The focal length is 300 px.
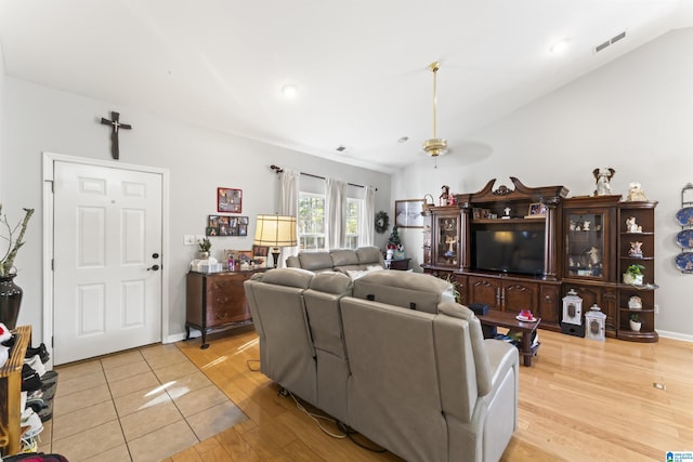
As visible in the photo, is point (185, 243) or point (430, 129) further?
point (430, 129)

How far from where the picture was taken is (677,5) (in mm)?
3436

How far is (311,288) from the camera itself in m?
2.08

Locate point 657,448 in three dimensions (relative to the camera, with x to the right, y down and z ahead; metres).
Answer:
(1.98, 1.39, 1.93)

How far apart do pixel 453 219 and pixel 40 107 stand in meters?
5.51

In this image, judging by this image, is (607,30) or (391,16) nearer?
(391,16)

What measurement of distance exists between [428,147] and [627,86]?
10.7 feet

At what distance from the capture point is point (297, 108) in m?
3.87

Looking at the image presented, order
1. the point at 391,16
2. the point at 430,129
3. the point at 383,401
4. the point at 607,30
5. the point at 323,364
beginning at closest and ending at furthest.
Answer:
the point at 383,401, the point at 323,364, the point at 391,16, the point at 607,30, the point at 430,129

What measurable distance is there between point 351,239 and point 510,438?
4.44 meters

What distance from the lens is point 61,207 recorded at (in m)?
2.97

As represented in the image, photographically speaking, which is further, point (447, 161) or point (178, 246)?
point (447, 161)

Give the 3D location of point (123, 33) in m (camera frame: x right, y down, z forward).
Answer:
(-1.78, -1.58, 2.42)

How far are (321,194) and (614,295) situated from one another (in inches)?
177

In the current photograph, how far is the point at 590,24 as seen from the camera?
3365mm

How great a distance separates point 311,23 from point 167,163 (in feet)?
7.54

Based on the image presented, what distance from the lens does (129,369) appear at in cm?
298

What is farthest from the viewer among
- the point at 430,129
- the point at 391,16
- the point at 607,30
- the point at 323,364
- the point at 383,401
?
the point at 430,129

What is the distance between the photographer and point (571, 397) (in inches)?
99.3

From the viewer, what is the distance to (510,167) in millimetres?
5172

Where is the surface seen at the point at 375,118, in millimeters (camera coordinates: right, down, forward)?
(425, -1667, 4488)

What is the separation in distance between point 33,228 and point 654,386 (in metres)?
5.85

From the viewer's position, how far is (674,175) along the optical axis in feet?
12.8
